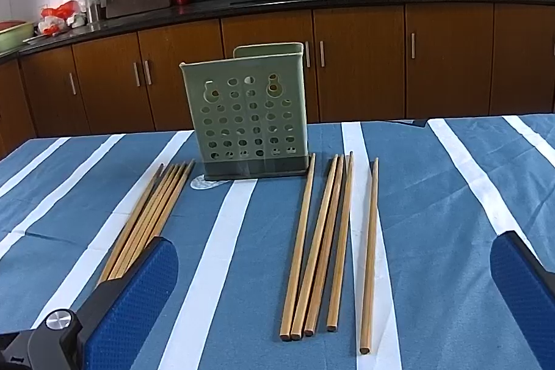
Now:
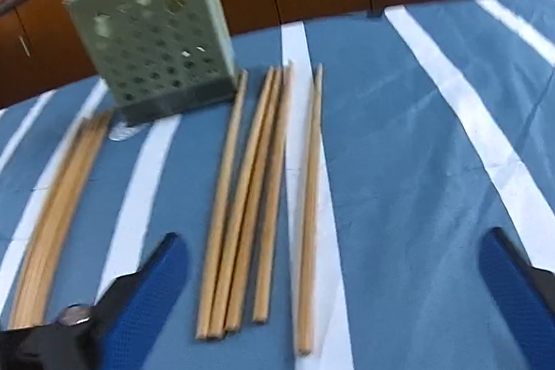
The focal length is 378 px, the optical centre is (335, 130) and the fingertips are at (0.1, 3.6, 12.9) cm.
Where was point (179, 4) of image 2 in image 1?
[276, 89]
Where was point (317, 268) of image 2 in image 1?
[374, 298]
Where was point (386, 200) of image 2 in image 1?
[427, 259]
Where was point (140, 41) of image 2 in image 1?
[238, 113]
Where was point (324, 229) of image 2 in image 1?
[380, 273]
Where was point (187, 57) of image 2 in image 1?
[273, 134]
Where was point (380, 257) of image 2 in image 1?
[421, 296]
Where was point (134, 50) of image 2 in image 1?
[232, 118]
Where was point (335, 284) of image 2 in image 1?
[388, 310]
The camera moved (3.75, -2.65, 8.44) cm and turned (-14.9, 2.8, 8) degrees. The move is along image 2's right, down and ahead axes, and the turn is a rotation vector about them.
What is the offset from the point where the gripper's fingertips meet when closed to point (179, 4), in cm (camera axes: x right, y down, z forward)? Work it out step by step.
In image 1: (276, 89)
Lens distortion: too large to triangulate
Depth by eye ~ 28.0 cm
Right of the camera ~ -12.8 cm
Down from the camera ~ -10.3 cm
Offset = (right, down, depth) - fingertips = (-12.8, -10.3, 28.0) - (0.1, 3.6, 12.9) = (-12.9, -13.9, 15.1) cm
Between the fingers? no
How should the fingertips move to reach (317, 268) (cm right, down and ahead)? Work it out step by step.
In image 1: (374, 298)
Lens distortion: too large to triangulate
Depth by eye ~ 19.5 cm
Right of the camera ~ -1.0 cm
Down from the camera ~ 7.5 cm
Offset = (right, down, depth) - fingertips = (-1.0, 7.5, 19.5) - (0.1, 3.6, 12.9) = (-1.1, 3.9, 6.6) cm
Between the fingers? no
